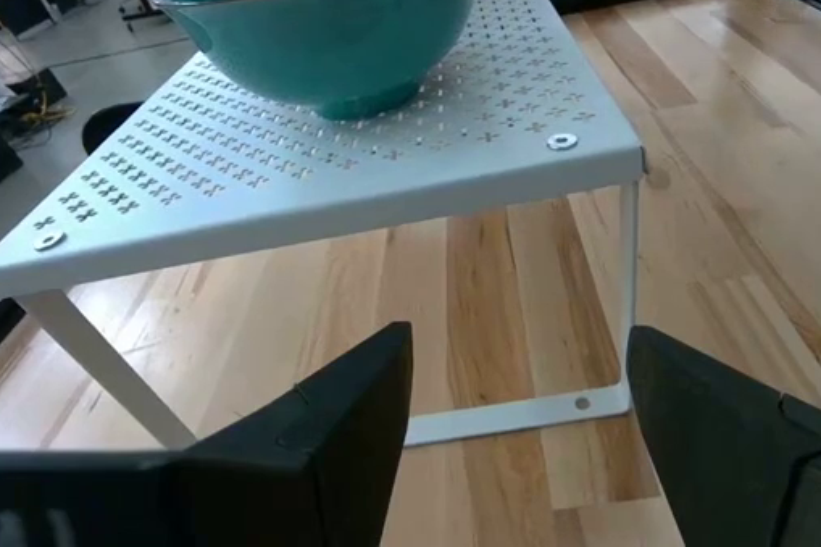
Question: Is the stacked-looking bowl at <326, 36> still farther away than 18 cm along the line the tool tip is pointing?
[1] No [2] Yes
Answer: [1] No

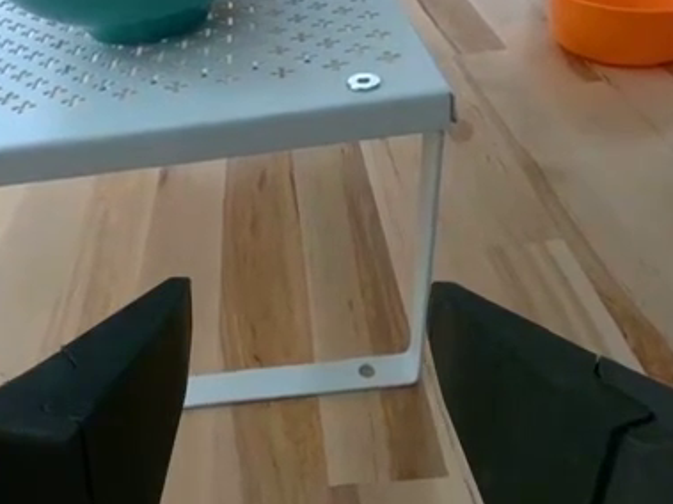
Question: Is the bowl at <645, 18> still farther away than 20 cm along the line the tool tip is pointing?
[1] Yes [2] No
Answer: [1] Yes

